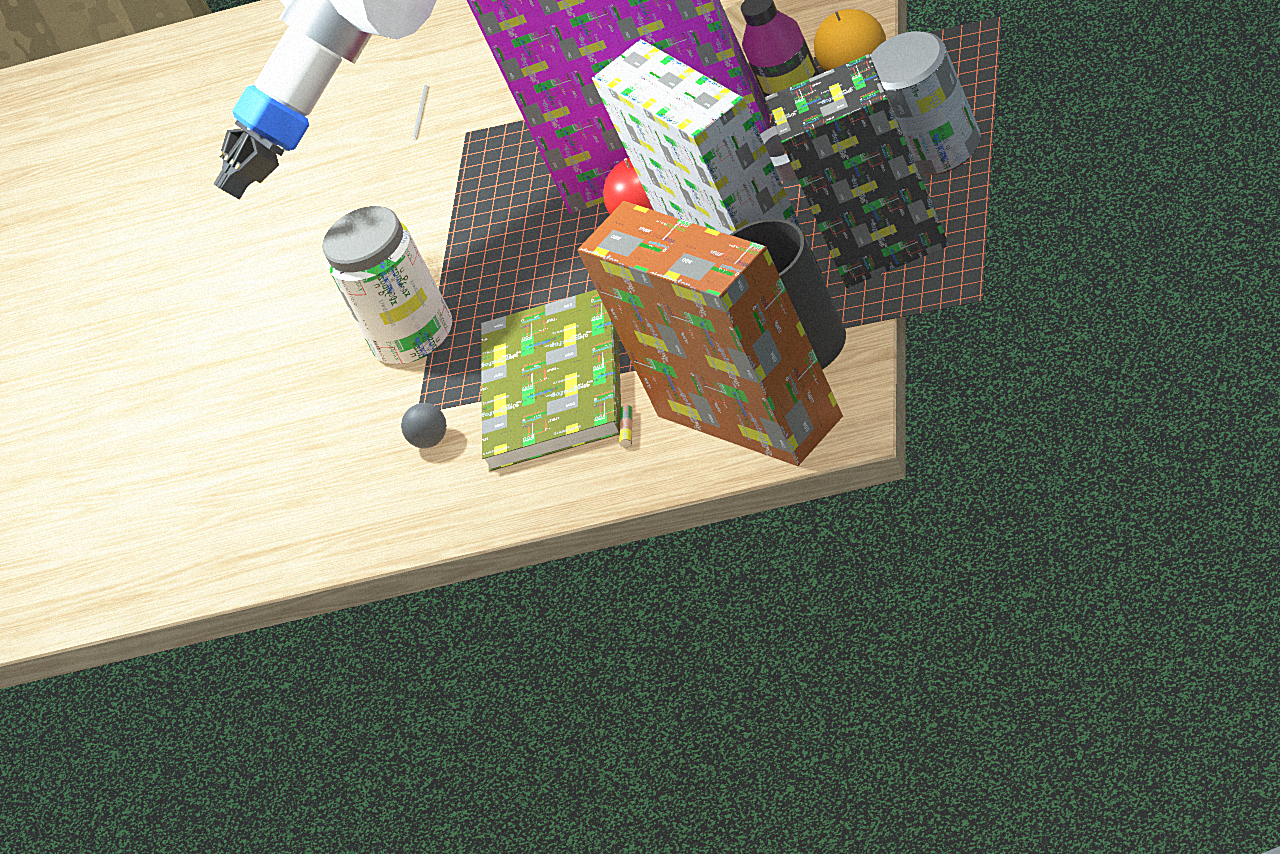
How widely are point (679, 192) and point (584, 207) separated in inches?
8.86

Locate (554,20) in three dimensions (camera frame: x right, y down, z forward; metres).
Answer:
(-0.075, -0.356, 4.791)

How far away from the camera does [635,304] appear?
4564 mm

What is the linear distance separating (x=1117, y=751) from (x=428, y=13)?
1094 mm

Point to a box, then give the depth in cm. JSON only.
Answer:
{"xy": [711, 332], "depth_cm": 450.9}

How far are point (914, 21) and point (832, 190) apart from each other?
167.0cm

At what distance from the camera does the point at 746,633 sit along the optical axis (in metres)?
5.66

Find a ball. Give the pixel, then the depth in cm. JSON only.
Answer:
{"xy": [423, 425], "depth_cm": 474.1}

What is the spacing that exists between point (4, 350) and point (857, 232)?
2.882ft

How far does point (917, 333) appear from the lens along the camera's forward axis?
590.4cm

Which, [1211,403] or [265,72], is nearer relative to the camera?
[265,72]

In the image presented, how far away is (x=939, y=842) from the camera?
210.70 inches

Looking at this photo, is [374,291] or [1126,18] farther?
[1126,18]

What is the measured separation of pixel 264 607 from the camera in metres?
4.70

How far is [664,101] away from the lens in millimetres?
4646

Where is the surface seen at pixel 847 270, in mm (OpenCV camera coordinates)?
(179, -135, 4711)

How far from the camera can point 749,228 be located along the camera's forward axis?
465.0 centimetres

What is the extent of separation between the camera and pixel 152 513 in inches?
190.44

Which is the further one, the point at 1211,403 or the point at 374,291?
the point at 1211,403
